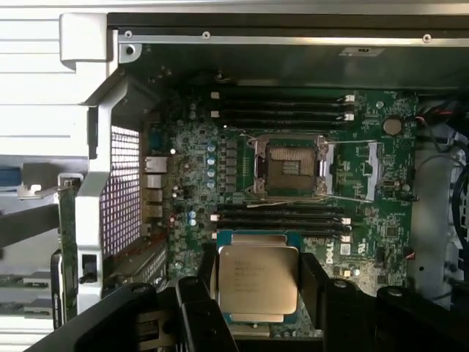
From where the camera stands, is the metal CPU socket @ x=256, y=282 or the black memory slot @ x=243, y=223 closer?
The metal CPU socket

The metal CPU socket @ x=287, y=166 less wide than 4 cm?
No

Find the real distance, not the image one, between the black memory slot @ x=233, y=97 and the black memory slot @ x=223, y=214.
13.5 cm

